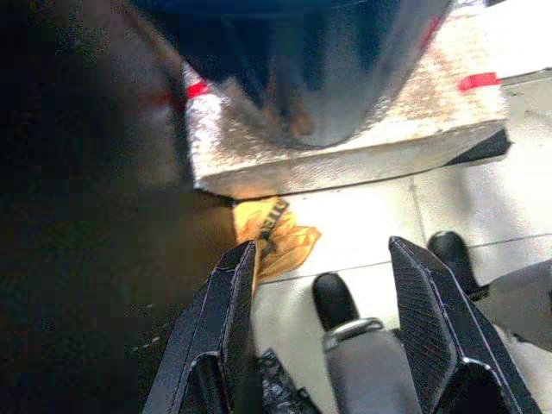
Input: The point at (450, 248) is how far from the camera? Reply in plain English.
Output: Roughly 24 in.
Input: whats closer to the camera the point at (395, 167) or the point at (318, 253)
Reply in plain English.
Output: The point at (395, 167) is nearer the lens.
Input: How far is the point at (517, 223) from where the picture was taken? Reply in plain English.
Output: I'd say 25 in.
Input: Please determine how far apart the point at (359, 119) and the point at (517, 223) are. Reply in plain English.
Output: roughly 18 in
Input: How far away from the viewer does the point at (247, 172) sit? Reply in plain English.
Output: 17 in from the camera.
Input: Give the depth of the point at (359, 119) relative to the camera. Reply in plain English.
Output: 13 in, roughly.
